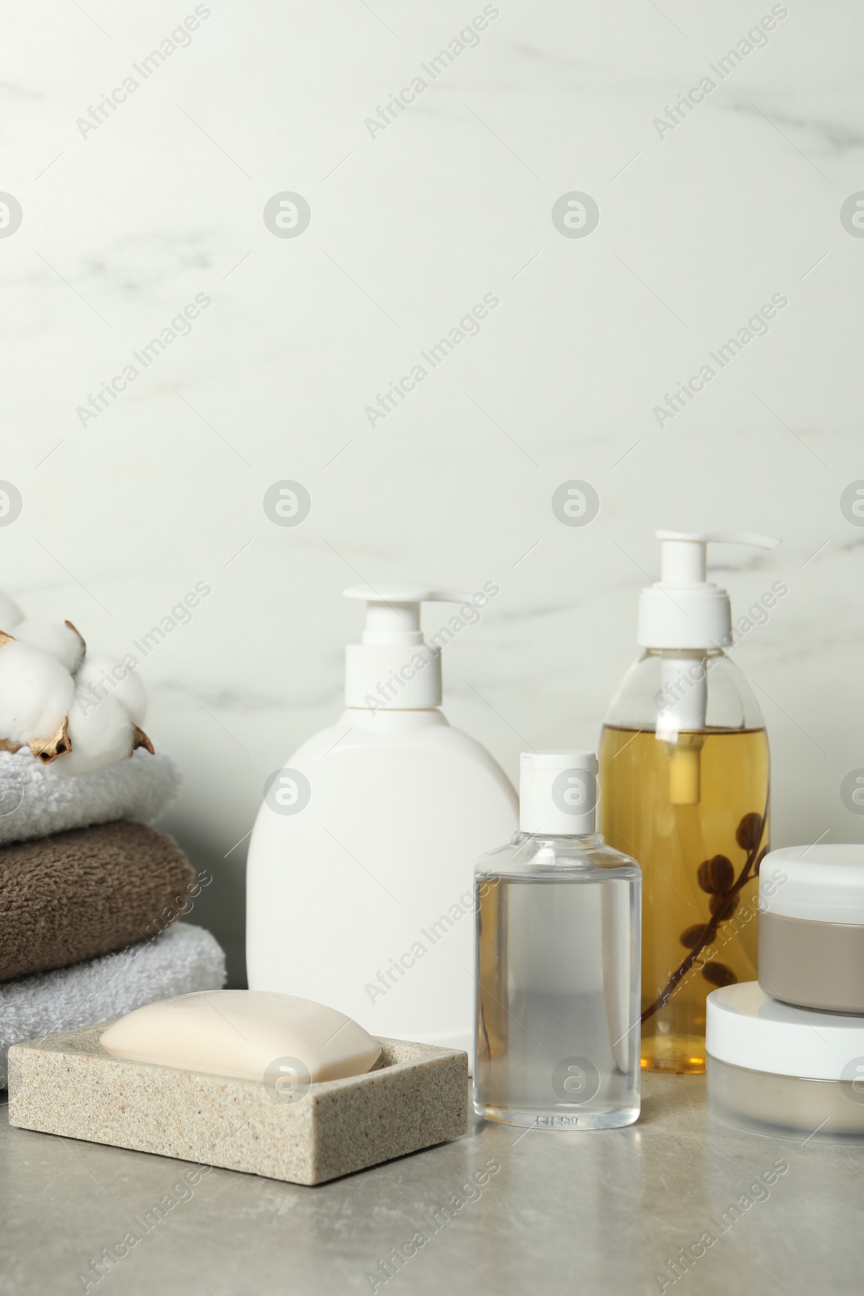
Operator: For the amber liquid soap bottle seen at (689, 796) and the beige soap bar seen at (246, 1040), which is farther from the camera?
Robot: the amber liquid soap bottle
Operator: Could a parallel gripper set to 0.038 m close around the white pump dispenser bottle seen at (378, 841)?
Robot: no
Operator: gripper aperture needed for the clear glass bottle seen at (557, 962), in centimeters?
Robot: 5.0 cm
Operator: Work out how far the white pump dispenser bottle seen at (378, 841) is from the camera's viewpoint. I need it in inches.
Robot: 25.4 in
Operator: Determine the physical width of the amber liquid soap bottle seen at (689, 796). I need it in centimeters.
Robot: 5.7 cm
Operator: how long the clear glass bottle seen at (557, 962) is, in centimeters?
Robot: 11.6 cm
